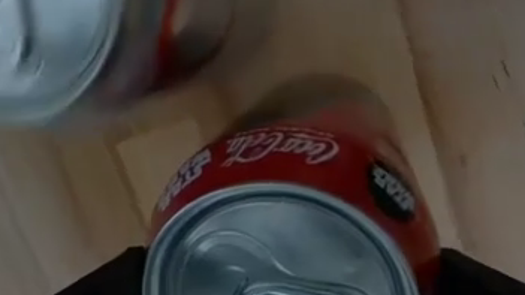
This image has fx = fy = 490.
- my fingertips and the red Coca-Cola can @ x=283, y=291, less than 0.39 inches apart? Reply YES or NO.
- NO
